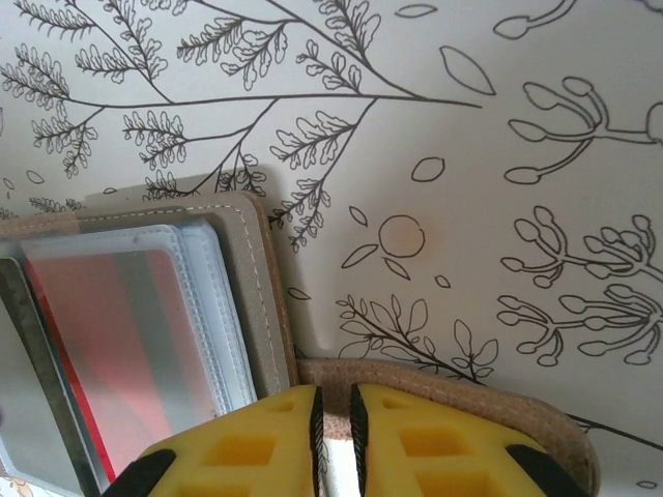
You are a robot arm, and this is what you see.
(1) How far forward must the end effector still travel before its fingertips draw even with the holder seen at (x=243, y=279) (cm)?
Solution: 0.7
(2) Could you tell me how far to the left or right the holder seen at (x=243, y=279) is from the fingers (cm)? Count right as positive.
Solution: -2.1
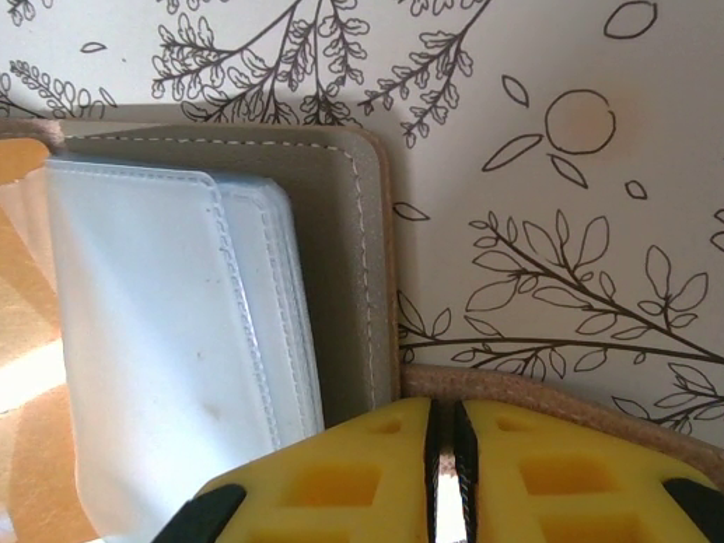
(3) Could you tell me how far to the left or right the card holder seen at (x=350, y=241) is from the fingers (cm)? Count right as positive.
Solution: -1.5
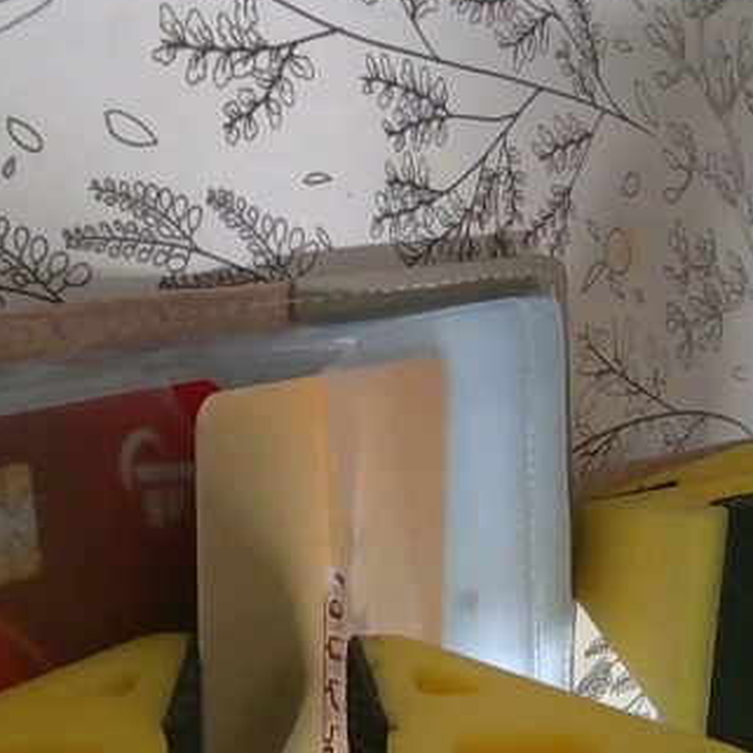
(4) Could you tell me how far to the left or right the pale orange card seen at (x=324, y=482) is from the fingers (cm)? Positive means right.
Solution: 0.5
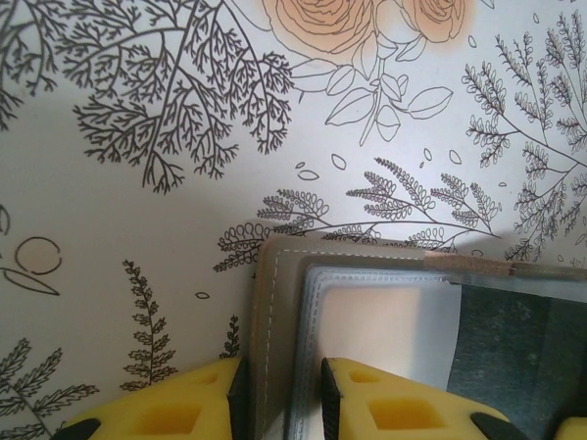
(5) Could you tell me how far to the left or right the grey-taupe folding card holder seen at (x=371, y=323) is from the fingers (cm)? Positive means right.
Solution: 2.4
